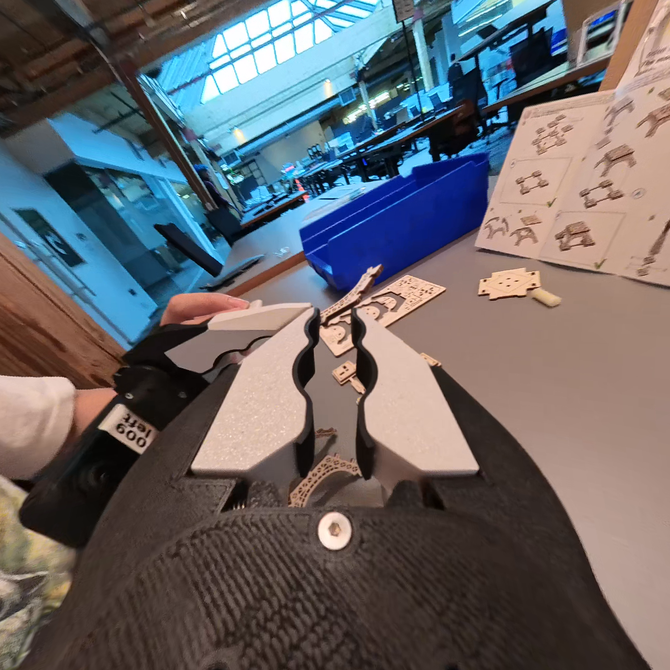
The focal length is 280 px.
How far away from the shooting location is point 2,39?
9.816ft

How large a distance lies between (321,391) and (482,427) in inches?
9.45

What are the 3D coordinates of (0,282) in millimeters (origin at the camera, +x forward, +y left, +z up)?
(605, 720, 113)

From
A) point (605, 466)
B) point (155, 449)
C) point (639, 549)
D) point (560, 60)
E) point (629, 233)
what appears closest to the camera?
point (155, 449)

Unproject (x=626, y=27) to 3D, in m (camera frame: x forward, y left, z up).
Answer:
(0.276, -0.287, 0.302)

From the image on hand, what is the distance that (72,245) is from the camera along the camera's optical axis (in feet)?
12.560

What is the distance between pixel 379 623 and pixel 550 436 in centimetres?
19.0

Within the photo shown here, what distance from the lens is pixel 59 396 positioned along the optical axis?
0.338 metres

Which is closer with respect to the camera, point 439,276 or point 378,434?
point 378,434

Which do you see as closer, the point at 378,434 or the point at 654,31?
the point at 378,434

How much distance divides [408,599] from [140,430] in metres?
0.227

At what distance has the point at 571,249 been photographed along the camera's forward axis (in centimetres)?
28.9

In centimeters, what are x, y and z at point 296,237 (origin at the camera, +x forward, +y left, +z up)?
(98.1, 13.5, 34.0)

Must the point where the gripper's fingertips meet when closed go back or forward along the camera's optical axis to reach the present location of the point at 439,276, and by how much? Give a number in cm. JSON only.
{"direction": "forward", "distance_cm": 24.0}

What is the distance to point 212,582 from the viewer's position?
44 mm

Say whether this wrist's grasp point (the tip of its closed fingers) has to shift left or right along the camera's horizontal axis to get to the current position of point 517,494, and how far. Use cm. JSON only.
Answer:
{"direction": "right", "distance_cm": 3.8}

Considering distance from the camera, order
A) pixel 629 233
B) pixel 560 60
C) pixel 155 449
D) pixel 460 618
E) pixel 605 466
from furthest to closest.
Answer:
pixel 560 60 > pixel 629 233 > pixel 605 466 > pixel 155 449 > pixel 460 618

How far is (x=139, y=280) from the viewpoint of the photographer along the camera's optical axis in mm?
4845

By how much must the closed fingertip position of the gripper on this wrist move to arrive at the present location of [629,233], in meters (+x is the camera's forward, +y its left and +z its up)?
(0.095, -0.260, 0.075)

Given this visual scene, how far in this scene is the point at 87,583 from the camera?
0.153ft

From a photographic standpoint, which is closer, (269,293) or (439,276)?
(439,276)

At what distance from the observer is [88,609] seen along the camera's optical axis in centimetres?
4.4

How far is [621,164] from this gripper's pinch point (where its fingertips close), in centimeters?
31.2

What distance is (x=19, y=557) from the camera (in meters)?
0.222

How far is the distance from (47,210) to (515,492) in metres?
5.578

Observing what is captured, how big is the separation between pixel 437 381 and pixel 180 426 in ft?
0.243

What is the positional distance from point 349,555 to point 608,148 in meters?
0.399
